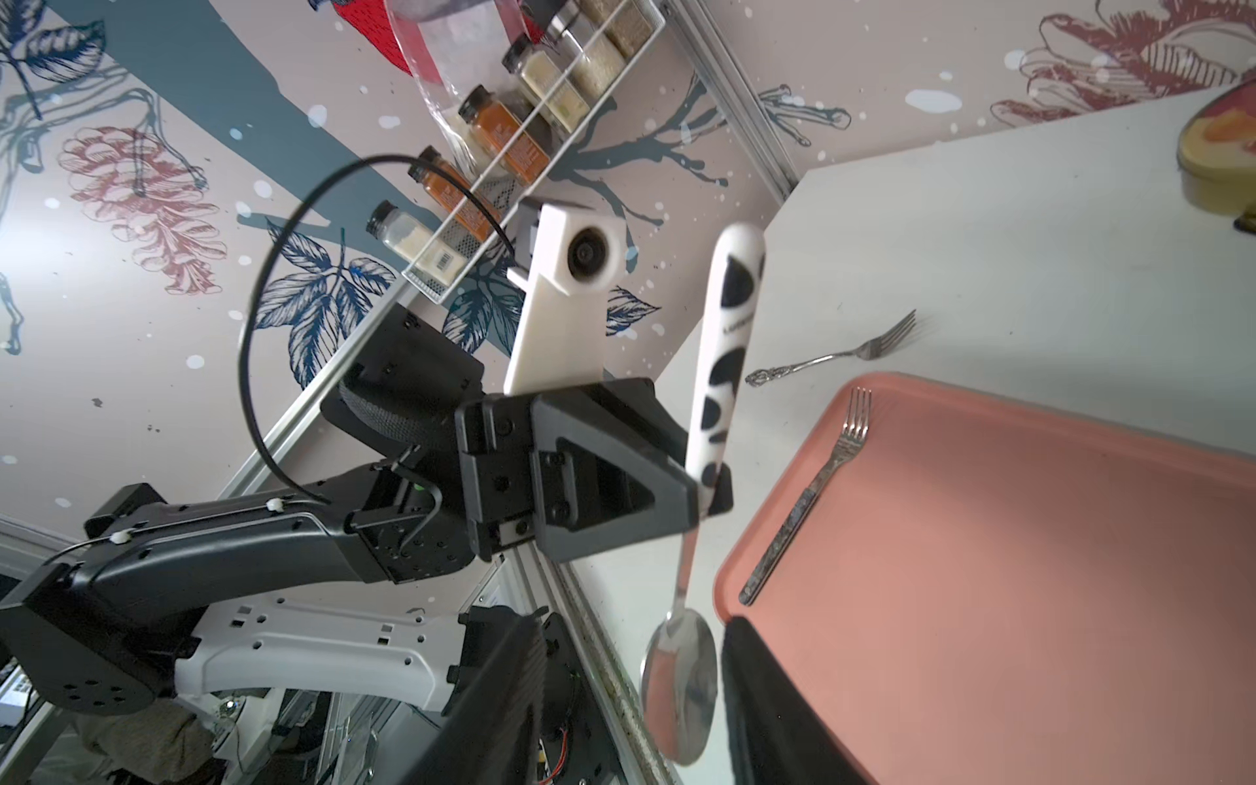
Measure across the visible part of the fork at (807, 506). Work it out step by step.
Actual span ≈ 18.9 cm
Opposite edges: (771, 573), (871, 392)
Span in pixels = sqrt((871 - 771)^2 + (573 - 392)^2) = 207 px
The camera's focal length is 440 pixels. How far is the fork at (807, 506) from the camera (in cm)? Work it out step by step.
Depth = focal length * actual span / span in pixels = 440 * 18.9 / 207 = 40.2 cm
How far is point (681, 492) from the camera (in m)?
0.14
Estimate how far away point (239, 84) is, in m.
0.48
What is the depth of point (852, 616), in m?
0.34
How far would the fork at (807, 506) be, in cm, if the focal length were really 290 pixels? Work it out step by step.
Depth = focal length * actual span / span in pixels = 290 * 18.9 / 207 = 26.5 cm
